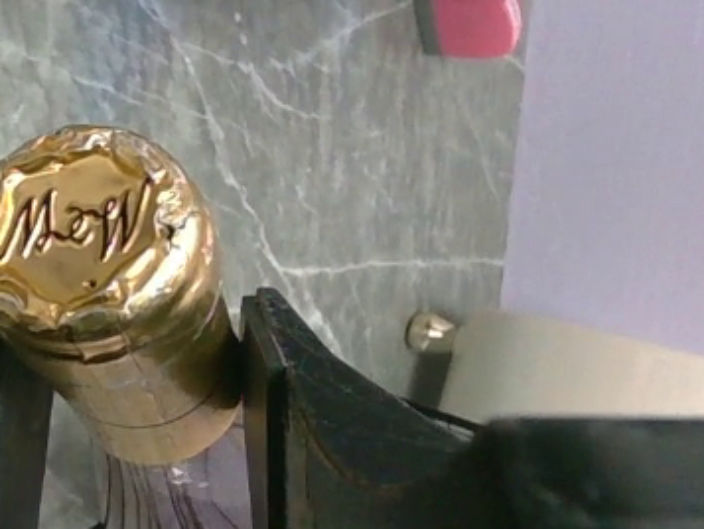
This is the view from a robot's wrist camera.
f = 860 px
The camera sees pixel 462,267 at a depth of 0.63 m.
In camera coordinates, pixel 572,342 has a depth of 0.50 m.
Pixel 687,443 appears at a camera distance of 0.04 m.
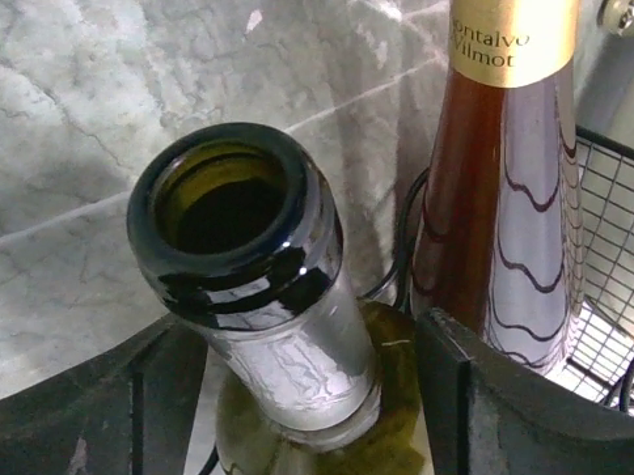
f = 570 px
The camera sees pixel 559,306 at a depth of 0.21 m.
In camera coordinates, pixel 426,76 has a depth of 0.20 m.
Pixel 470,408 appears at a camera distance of 0.09 m.
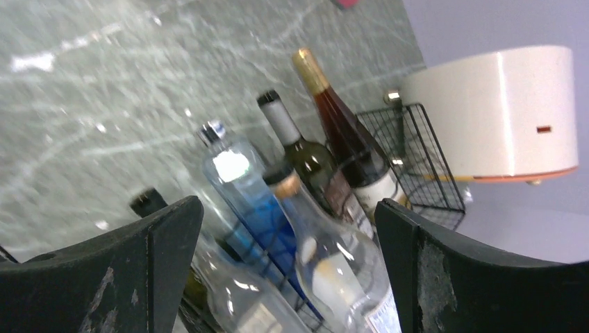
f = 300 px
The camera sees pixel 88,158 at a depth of 0.32 m.
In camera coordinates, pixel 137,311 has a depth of 0.09 m.
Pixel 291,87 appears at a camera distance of 0.46 m.
